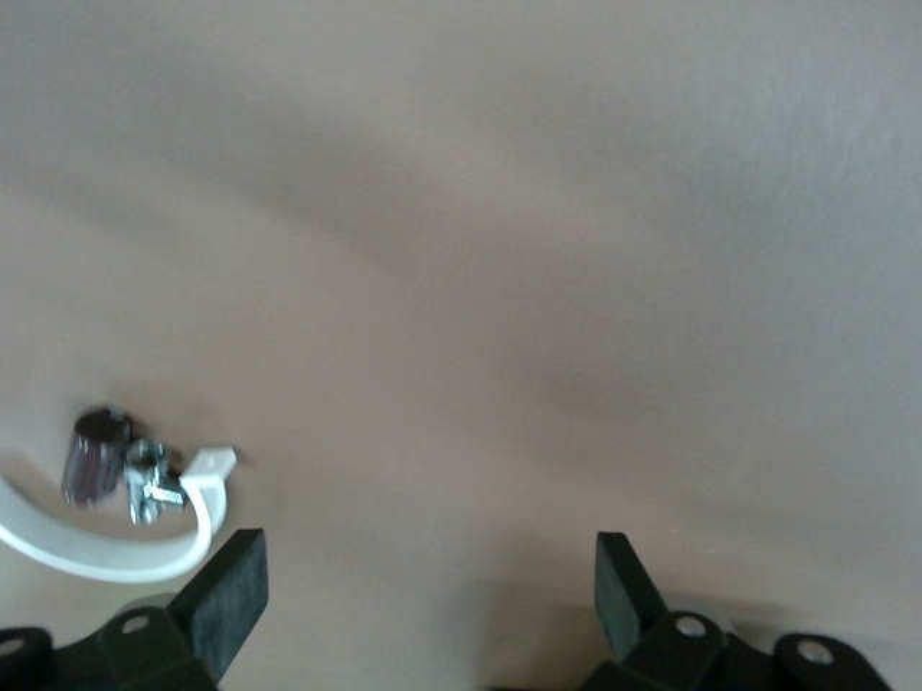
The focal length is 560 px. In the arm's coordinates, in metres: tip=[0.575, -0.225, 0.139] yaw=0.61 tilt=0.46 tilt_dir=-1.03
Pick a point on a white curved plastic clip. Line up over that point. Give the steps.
White curved plastic clip: pixel (55, 543)
Where the gripper would land: (453, 321)
Error right in the image ≈ -0.283 m
Error up in the image ≈ -0.173 m
Image right, in the arm's axes = (cos(yaw), sin(yaw)) = (cos(0.61), sin(0.61)) = (0.820, 0.573)
Image up, in the arm's axes = (-sin(yaw), cos(yaw)) = (-0.573, 0.820)
Move = error right × image right + error up × image up = -0.283 × (0.820, 0.573) + (-0.173) × (-0.573, 0.820) = (-0.133, -0.304) m
New position = tip + move = (0.575, -0.225) + (-0.133, -0.304) = (0.442, -0.529) m
Distance to move = √((-0.133)² + (-0.304)²) = 0.332 m
Lined up before moving (within 0.02 m)? 0.332 ≥ 0.02, so no
